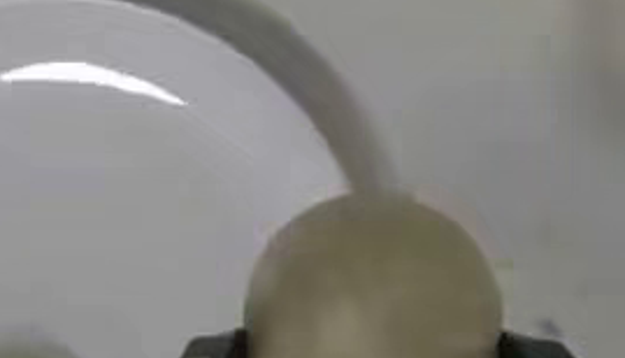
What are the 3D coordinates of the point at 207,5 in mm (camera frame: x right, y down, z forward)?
(-55, -92, 405)

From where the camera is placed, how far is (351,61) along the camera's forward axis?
0.414 metres

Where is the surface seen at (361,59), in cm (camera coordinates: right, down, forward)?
(2.7, -6.5, 41.4)

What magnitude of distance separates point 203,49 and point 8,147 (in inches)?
4.77

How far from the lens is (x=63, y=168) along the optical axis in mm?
416

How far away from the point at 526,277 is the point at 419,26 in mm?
159

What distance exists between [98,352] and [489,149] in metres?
0.251

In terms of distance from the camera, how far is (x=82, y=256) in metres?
0.428

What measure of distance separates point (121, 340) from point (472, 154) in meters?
0.226

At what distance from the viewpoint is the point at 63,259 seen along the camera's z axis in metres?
0.428

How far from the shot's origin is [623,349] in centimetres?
45.7

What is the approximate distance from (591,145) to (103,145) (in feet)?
0.893

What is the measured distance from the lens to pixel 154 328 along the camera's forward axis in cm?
43.9

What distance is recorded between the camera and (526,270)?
0.443 m

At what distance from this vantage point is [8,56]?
395mm

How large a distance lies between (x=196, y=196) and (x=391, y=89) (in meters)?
0.122

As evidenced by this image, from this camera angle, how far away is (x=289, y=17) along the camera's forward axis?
40.8cm

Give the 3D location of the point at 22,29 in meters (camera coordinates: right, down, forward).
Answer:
(-0.147, -0.076, 0.387)
